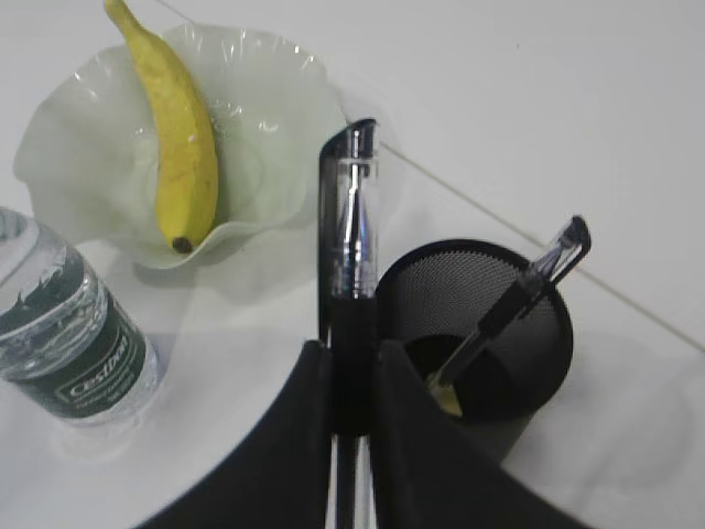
### From where the camera stands, is the surface at (88, 224) or the holder at (519, 374) closer?
The holder at (519, 374) is in front.

### If you stretched a string from the surface at (212, 507) straight to the holder at (519, 374), how long would it be? Give it in m.
Looks like 0.253 m.

### How far off is the surface at (212, 507) from whoever took this picture? Give it in m.
About 0.063 m from the camera.

### Which is more close to camera, the surface at (20, 219) or the pen at (351, 231)?
The closer one is the pen at (351, 231).

### depth of the surface at (390, 33) relative to the surface at (139, 174), how much more
Give it in m.
Around 0.088 m deeper.

### So how far away from us is the surface at (378, 485) in this picture? Give it in m.
The depth is 0.098 m.

### Looking at this photo, what's the depth of the surface at (621, 411)? Give it in m.
Estimated at 0.302 m.

### Measure the pen at (351, 231) to the surface at (88, 224), straight line. Give it in m.
Somewhere around 0.299 m.

